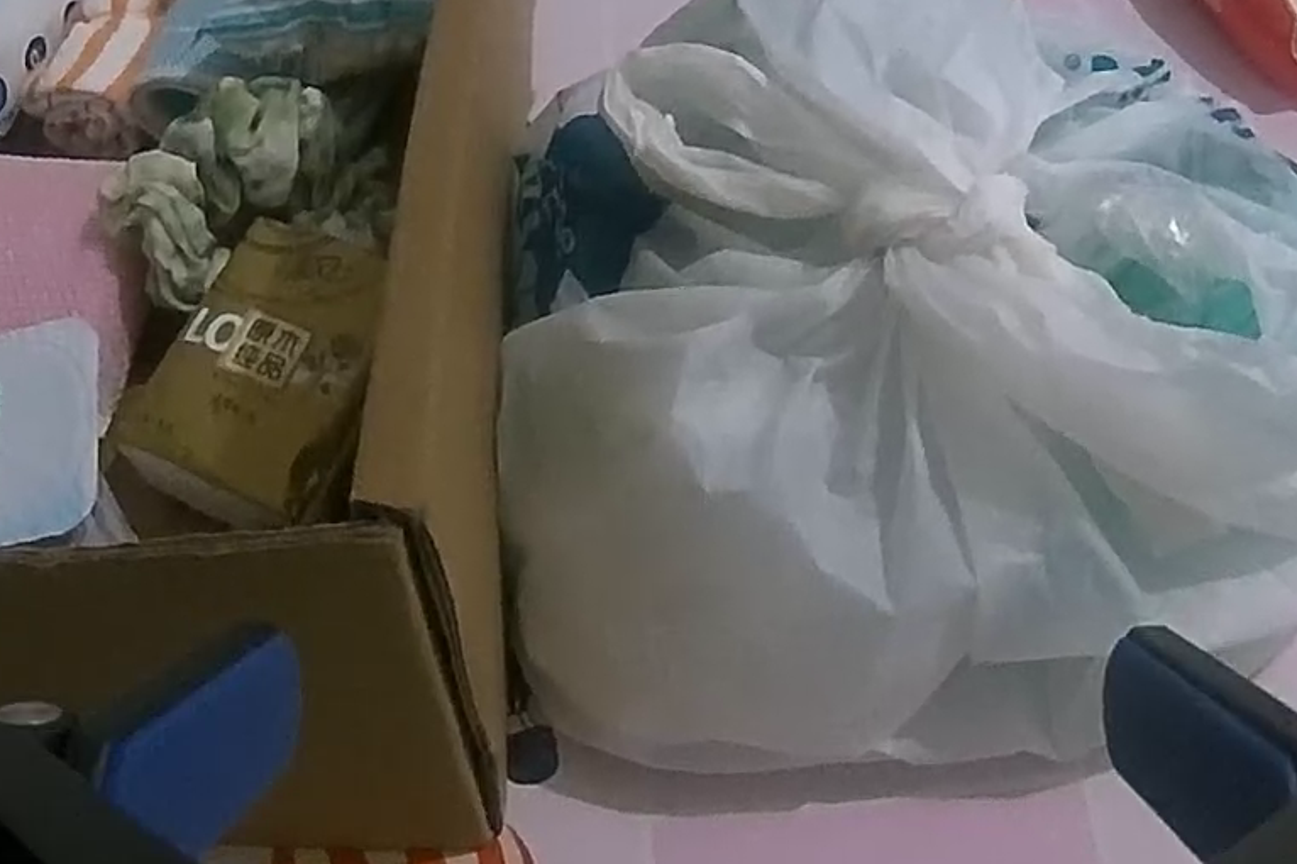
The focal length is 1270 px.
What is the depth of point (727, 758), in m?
0.237
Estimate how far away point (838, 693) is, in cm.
22.5
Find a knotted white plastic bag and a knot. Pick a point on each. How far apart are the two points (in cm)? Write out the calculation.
Knotted white plastic bag: pixel (935, 393), depth ~ 22.2 cm
Knot: pixel (949, 214), depth ~ 22.7 cm
Difference across the image ~ 3.3 cm
Depth difference = 22.7 - 22.2 = 0.5 cm
Total distance = sqrt(difference across the image**2 + depth difference**2) = sqrt(3.3**2 + 0.5**2) = 3.3 cm
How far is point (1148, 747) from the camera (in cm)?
10.9
